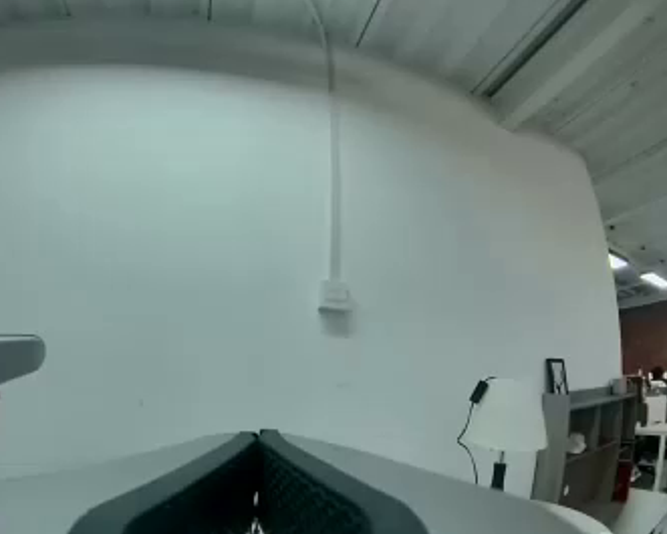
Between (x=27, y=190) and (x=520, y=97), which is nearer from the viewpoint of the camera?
(x=27, y=190)

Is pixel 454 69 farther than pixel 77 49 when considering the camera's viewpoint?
Yes

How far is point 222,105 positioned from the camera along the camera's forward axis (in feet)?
3.349

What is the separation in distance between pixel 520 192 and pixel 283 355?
55.98 inches

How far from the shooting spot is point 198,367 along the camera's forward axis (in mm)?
753

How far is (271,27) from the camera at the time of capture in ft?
4.092

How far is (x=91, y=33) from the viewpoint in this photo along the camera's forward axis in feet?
3.032

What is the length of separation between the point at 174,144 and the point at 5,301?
2.488 feet

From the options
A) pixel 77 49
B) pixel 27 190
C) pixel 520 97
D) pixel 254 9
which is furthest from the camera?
pixel 520 97

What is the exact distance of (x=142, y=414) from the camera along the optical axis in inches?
26.01

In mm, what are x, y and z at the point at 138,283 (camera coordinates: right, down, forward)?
(-554, 42, 752)

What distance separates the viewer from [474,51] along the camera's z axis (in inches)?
54.70

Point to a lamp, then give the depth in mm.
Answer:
(500, 416), 687 mm

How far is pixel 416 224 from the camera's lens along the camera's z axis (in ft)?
3.796

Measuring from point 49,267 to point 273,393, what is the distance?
0.781m

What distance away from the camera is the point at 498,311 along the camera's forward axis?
1198 millimetres

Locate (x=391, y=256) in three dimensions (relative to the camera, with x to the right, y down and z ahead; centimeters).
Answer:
(20.3, -3.5, 107.5)

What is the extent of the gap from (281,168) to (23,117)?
1041 mm
